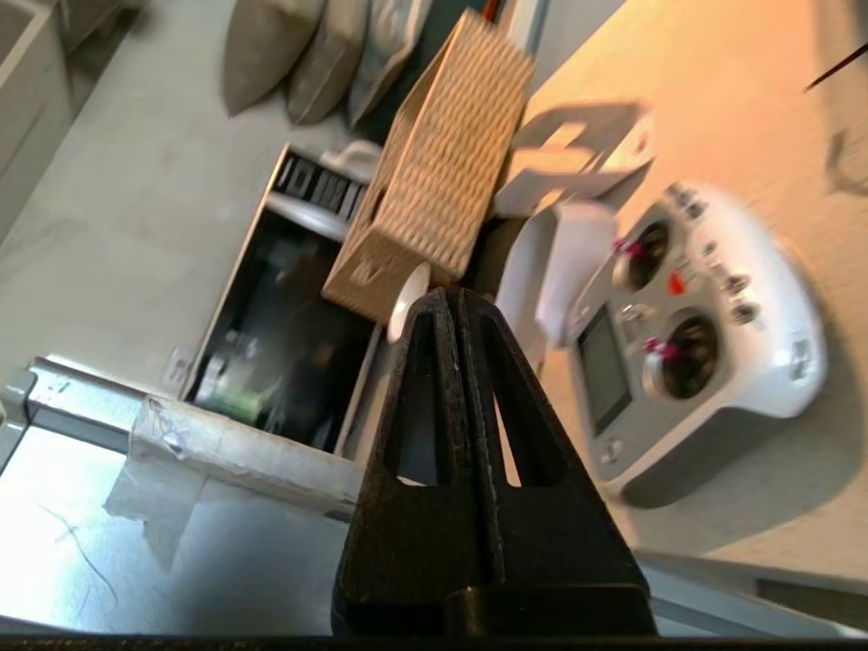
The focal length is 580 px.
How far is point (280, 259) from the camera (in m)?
0.992
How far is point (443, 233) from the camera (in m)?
0.762
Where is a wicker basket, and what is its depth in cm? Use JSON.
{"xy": [419, 218], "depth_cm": 75.0}
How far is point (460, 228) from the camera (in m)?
0.777
